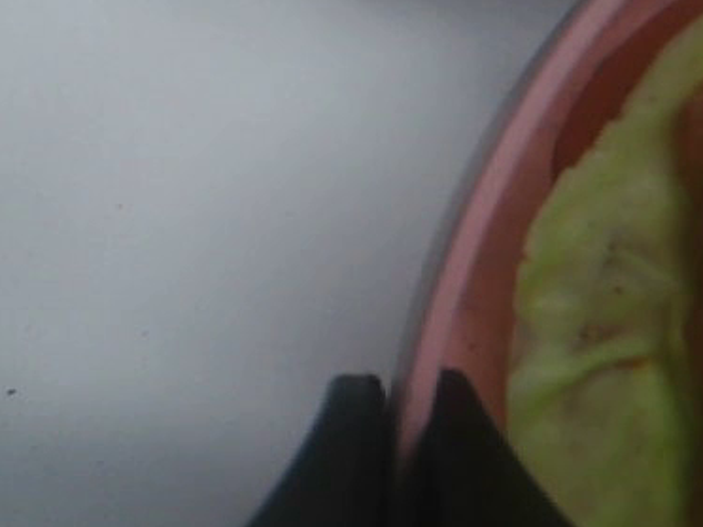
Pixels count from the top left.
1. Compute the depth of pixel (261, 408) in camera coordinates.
0.243m
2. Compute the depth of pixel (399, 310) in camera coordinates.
0.256m
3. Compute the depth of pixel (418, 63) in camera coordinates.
0.250m
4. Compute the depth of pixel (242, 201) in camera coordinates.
0.235m
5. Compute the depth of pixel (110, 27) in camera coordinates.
0.218m
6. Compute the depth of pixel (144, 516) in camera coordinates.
0.235m
